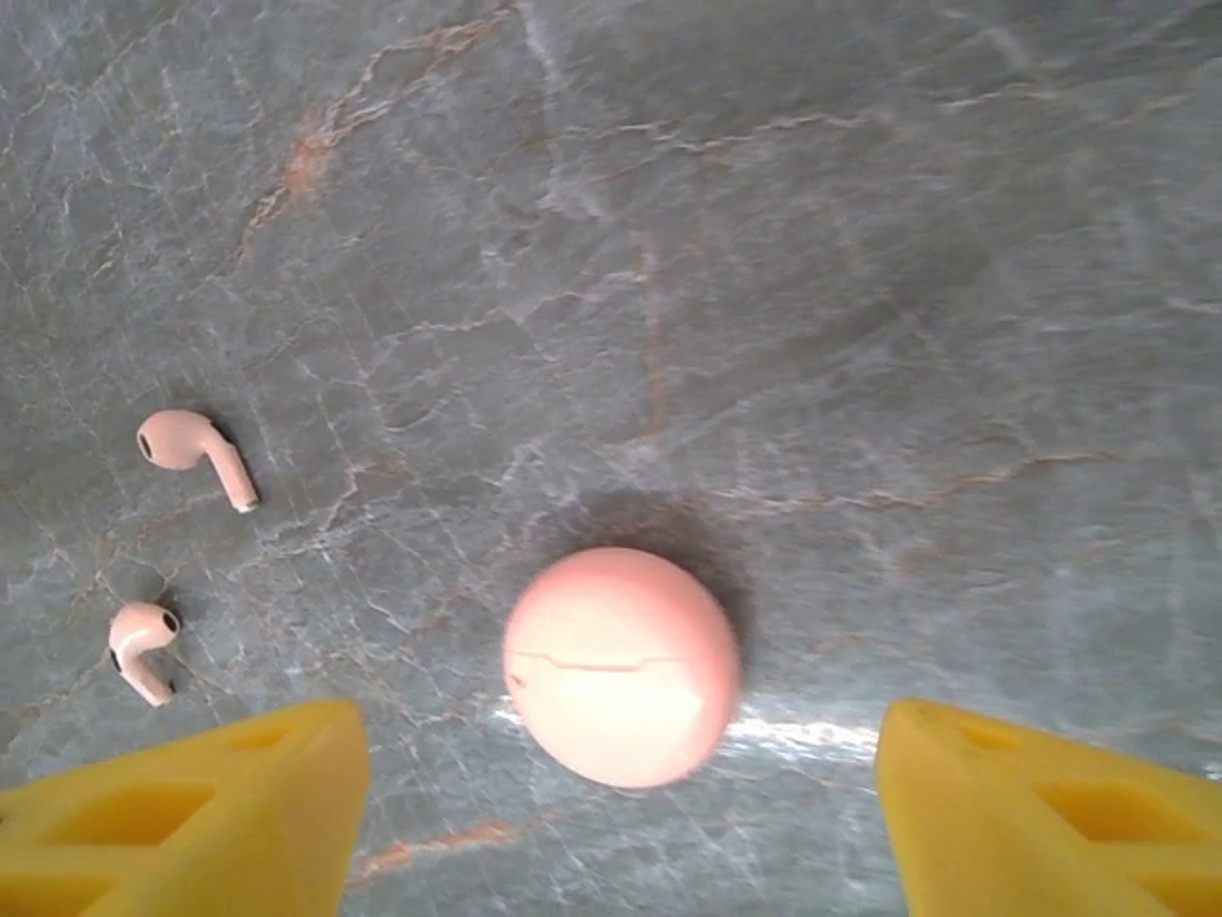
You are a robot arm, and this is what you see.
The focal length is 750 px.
how wide the case is? Reply in plain English.
Answer: The case has a width of 4.7 cm.
